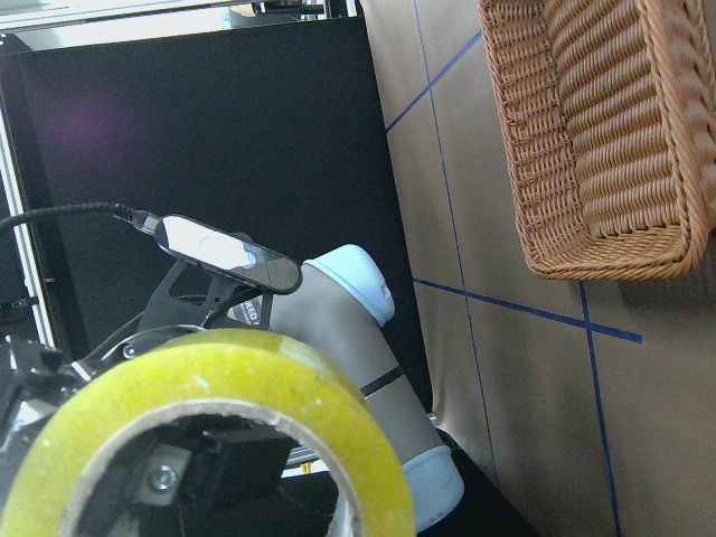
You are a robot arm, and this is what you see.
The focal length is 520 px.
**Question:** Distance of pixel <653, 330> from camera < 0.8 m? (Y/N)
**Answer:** Y

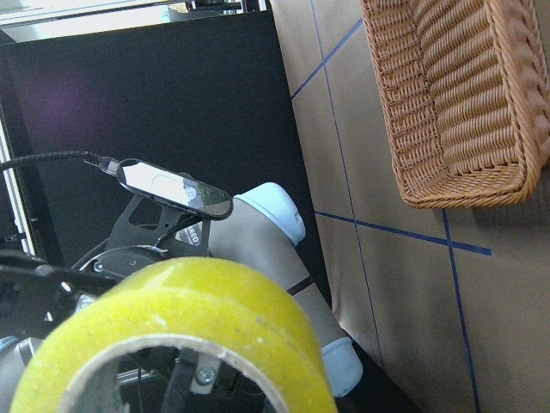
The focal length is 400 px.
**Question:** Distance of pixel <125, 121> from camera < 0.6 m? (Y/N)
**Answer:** N

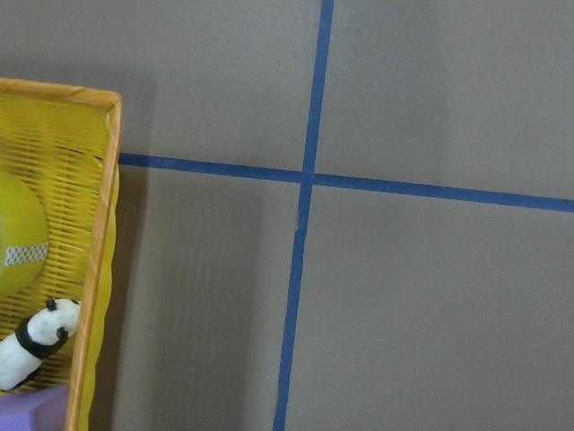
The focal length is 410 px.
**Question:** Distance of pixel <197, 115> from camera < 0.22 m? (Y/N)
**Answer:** N

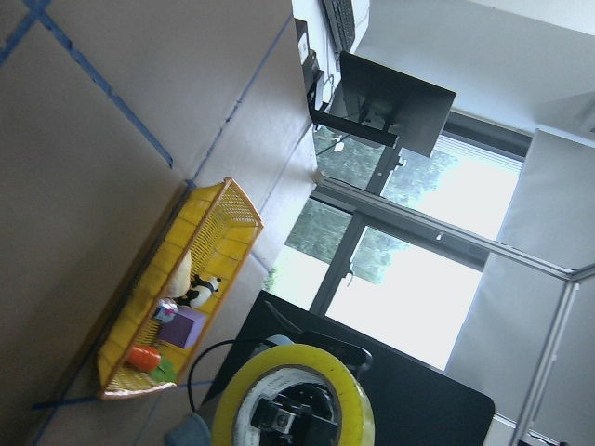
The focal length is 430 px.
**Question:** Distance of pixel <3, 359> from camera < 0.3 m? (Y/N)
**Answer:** N

